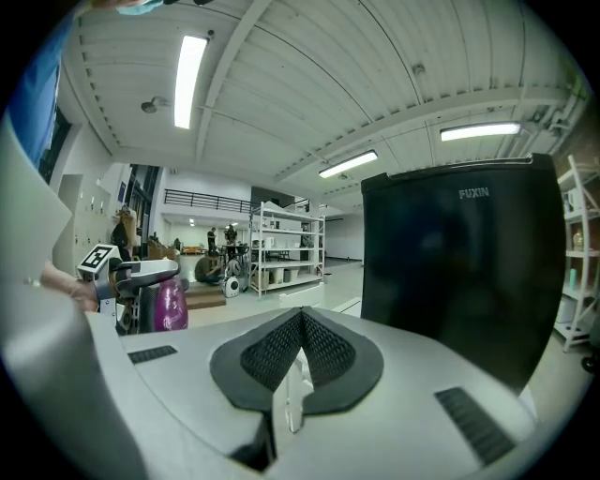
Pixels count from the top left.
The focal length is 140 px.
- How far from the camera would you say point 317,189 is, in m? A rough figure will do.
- Roughly 4.30 meters from the viewpoint.
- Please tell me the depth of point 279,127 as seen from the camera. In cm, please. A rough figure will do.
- The depth is 184 centimeters.
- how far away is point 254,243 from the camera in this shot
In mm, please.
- 3285 millimeters, roughly.
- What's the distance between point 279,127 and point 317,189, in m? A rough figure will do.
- It comes to 2.60 meters.
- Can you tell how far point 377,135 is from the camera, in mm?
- 1653 millimeters or so.
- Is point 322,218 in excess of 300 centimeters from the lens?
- Yep
